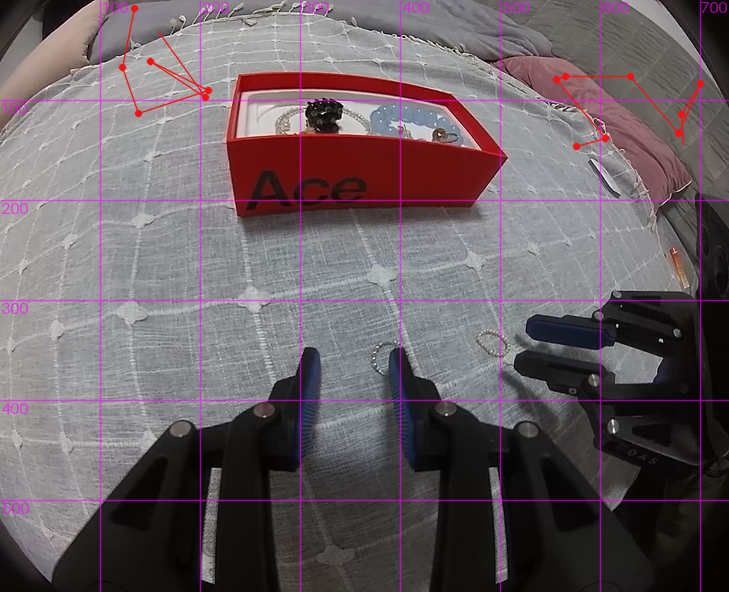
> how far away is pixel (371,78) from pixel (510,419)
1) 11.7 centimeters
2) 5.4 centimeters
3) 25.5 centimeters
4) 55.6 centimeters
3) 25.5 centimeters
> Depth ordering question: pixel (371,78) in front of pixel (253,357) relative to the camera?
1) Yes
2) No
2) No
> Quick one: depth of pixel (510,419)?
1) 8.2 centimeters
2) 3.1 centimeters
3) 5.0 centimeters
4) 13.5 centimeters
4) 13.5 centimeters
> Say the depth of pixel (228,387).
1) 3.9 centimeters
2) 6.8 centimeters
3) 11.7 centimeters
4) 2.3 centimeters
3) 11.7 centimeters
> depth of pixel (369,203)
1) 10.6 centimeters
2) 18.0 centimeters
2) 18.0 centimeters
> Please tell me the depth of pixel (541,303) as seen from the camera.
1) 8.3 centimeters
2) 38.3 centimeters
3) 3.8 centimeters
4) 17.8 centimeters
4) 17.8 centimeters
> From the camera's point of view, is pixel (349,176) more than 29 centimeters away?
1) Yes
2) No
2) No
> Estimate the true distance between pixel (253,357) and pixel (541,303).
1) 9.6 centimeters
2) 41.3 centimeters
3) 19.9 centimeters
3) 19.9 centimeters
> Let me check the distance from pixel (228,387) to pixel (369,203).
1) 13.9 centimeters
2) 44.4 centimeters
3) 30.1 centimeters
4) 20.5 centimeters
1) 13.9 centimeters
